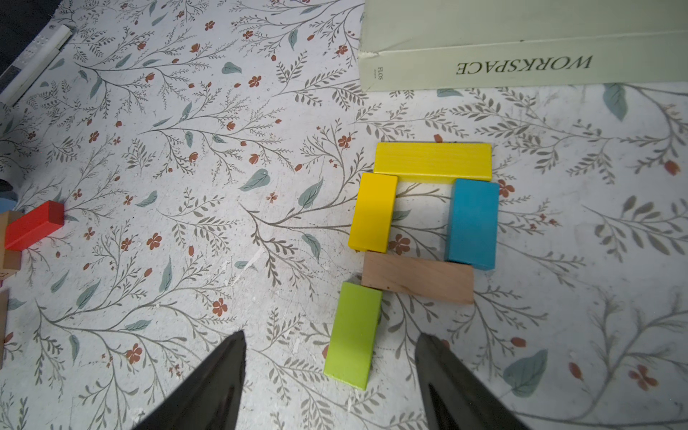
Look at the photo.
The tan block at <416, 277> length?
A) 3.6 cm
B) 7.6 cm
B
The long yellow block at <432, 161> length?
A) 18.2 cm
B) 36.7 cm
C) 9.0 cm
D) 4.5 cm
C
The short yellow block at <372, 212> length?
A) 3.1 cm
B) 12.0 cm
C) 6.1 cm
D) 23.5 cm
C
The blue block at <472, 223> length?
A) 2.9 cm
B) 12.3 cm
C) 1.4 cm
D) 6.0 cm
D
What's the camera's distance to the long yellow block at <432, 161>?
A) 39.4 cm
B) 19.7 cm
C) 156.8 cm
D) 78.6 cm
B
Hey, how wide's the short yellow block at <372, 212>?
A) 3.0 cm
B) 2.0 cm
A
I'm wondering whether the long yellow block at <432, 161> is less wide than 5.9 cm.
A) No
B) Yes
B
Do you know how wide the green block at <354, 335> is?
3.0 cm
